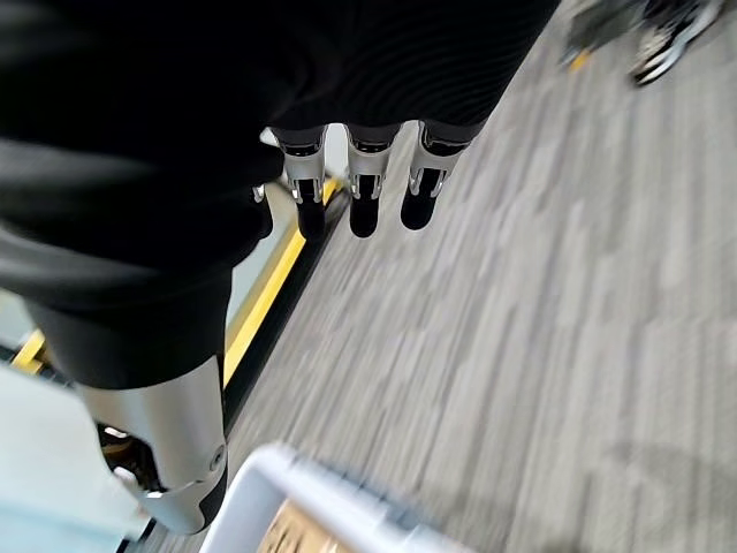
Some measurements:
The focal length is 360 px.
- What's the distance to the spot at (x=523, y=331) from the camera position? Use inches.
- 31.0 in.
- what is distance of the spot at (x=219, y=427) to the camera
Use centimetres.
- 8.3 cm.
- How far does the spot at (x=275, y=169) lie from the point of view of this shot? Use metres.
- 0.064 m.
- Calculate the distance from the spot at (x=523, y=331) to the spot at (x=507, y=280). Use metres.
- 0.156 m.
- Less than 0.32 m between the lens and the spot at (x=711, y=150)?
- No.
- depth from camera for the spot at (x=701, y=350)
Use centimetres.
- 53.8 cm.
